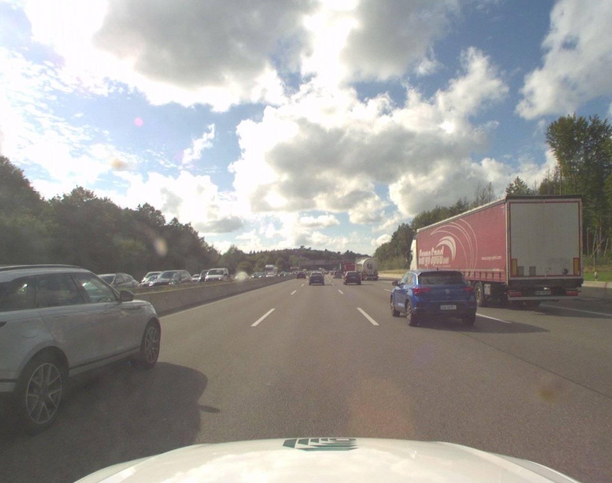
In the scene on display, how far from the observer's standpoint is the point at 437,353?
786 cm

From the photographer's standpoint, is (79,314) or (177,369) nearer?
(79,314)

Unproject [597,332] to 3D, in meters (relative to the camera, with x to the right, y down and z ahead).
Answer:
(6.70, 2.07, 10.03)

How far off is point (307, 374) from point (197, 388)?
1.60 metres

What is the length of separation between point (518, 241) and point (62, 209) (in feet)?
214

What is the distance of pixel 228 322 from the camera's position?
13345 mm

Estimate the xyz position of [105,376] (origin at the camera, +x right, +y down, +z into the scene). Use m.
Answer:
(-2.53, 1.70, 5.62)

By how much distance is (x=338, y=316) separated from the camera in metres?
14.6

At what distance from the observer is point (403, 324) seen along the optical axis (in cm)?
1236

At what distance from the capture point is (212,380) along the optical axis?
6165 mm

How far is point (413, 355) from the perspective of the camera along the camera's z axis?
7730mm

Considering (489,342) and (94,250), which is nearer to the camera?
(489,342)

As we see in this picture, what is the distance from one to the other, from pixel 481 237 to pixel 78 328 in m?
15.4

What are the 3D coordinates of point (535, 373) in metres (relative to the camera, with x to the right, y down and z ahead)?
(3.27, 1.86, 6.18)

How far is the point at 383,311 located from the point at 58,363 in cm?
1289

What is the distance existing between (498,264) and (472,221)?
320 cm

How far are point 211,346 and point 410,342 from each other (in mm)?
4129

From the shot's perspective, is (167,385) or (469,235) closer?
(167,385)

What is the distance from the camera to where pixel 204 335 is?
10.8m

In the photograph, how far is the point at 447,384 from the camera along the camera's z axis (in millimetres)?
5695

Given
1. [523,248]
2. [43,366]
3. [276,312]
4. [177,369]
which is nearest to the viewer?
[43,366]

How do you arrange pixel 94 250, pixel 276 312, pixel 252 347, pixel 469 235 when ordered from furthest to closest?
pixel 94 250
pixel 469 235
pixel 276 312
pixel 252 347

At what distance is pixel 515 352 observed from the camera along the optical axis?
7759mm
